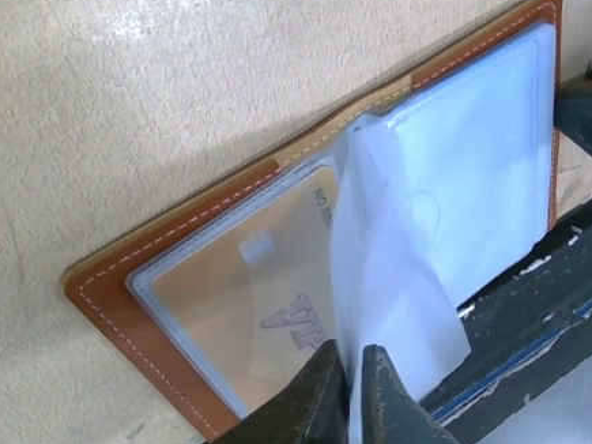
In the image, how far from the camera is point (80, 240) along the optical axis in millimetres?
140

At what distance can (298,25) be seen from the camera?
139 millimetres

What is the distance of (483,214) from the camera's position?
19.6cm

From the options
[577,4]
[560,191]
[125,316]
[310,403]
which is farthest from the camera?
[560,191]

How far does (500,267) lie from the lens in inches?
8.62

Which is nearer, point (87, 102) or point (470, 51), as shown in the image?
point (87, 102)

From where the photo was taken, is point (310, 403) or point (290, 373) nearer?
point (310, 403)

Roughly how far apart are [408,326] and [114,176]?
9.5cm

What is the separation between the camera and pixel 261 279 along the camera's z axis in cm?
16.4

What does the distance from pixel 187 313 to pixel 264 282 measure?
2.2 cm

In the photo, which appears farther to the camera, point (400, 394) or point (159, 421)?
point (159, 421)

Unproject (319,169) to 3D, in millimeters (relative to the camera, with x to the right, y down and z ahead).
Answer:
(7, -14, 157)

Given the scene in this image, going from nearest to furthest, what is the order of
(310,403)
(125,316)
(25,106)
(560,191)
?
1. (310,403)
2. (25,106)
3. (125,316)
4. (560,191)

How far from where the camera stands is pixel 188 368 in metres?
0.169

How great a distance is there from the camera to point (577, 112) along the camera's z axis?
0.181 m

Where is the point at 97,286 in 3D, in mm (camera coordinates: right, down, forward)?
(-46, 15, 144)

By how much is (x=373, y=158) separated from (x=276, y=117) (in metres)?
0.028

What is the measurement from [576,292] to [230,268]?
200 millimetres

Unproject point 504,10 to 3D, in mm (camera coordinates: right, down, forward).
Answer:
(60, -61, 166)

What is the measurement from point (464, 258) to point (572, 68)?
0.076 meters

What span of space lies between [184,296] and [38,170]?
0.046 meters

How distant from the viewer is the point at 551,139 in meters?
0.197

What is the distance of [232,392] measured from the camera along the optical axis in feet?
0.578
